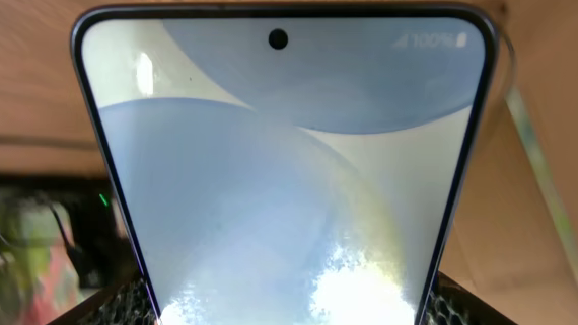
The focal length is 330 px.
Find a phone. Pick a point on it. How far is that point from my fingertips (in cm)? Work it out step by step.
Where the fingertips would meet: at (290, 285), depth ≈ 9.5 cm
Phone: at (285, 113), depth ≈ 6.3 cm
Ahead = object depth - fingertip depth = 6.3 - 9.5 = -3.2 cm
Right of the fingertips ≈ -0.1 cm
Down from the fingertips ≈ -4.4 cm
Distance = √(ahead² + right² + down²) = √((-3.2)² + (-0.1)² + (-4.4)²) = 5.4 cm
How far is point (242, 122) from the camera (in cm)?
6.4
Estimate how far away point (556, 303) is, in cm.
77.3
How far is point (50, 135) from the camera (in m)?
0.321
